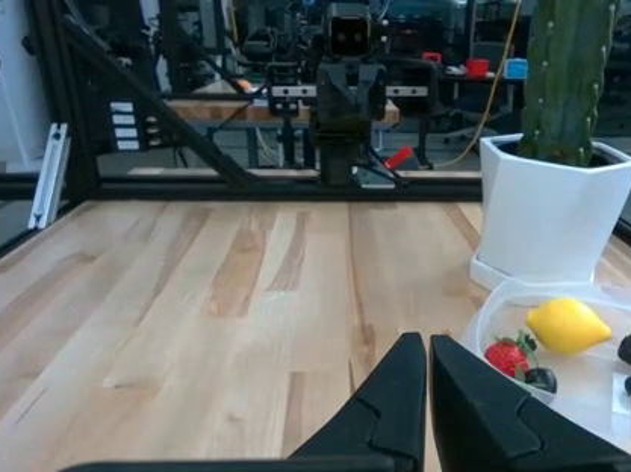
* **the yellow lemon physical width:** 1.9 inches.
